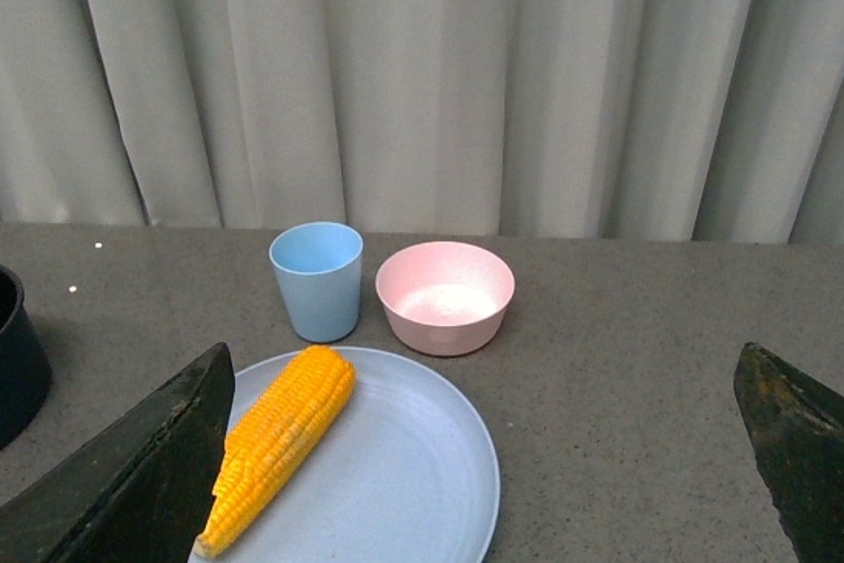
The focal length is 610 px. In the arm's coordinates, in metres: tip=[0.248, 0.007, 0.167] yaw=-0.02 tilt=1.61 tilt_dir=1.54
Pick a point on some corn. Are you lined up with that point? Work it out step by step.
Corn: at (279, 429)
Spot straight below the gripper: below the image
Offset right in the image ≈ -0.103 m
Offset up in the image ≈ 0.200 m
Image right, in the arm's axes = (cos(yaw), sin(yaw)) = (cos(-0.02), sin(-0.02)) = (1.000, -0.020)
Image up, in the arm's axes = (-sin(yaw), cos(yaw)) = (0.020, 1.000)
Move = offset right × image right + offset up × image up = -0.103 × (1.000, -0.020) + 0.200 × (0.020, 1.000) = (-0.099, 0.202) m
Goal = tip + move = (0.248, 0.007) + (-0.099, 0.202) = (0.149, 0.209) m
Length of the move = √((-0.099)² + 0.202²) = 0.225 m
Lined up (within 0.02 m)? 0.225 ≥ 0.02, so no
